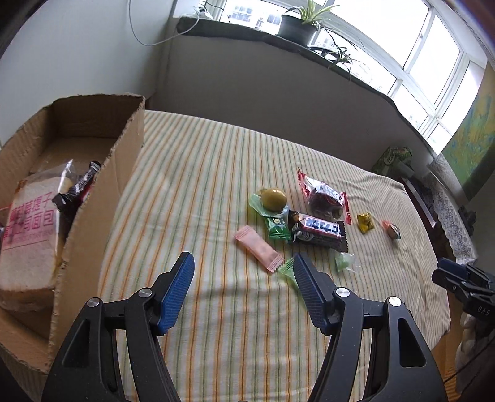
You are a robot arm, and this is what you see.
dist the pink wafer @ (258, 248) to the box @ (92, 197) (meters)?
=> 0.138 meters.
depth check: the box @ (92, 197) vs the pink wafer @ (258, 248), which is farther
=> The pink wafer.
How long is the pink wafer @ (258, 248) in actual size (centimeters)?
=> 5.1 centimeters.
